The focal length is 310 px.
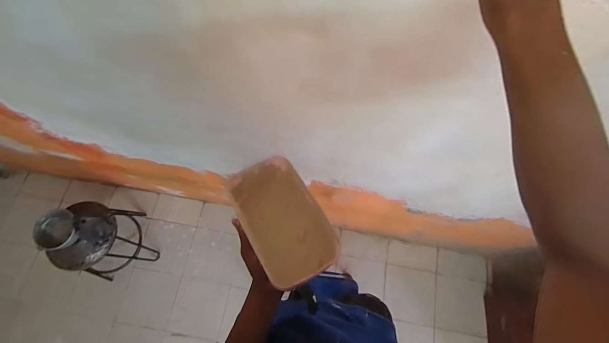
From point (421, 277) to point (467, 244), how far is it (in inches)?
13.29

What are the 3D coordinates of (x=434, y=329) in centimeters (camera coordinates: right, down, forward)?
(77.5, 93.7, 182.4)

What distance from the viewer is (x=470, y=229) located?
1.777 m

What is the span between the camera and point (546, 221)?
0.284m

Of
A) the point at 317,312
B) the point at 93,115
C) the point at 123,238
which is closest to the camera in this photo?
the point at 317,312

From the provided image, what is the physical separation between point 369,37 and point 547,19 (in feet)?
0.883

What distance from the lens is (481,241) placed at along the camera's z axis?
1.760 m

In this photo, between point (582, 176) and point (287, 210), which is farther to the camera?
point (287, 210)

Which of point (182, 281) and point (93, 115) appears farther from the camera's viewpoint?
point (182, 281)

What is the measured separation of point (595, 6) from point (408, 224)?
1594 millimetres

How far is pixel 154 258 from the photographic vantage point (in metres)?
1.854

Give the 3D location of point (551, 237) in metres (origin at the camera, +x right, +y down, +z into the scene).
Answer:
(0.224, 0.060, 0.278)

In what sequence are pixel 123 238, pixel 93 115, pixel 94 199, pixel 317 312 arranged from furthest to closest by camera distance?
pixel 94 199, pixel 123 238, pixel 93 115, pixel 317 312

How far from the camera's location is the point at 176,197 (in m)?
1.977

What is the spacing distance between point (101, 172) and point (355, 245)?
5.050ft

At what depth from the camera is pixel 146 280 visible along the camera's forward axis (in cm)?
181.3

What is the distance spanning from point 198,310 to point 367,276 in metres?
1.037

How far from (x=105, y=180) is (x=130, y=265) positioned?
1.702 feet

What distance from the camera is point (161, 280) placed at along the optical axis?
71.79 inches

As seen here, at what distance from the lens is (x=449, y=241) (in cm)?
185.2

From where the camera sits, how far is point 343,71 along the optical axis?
1.844ft

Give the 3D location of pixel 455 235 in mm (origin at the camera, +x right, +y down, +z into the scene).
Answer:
(902, 382, 1829)

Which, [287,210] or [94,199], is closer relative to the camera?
[287,210]
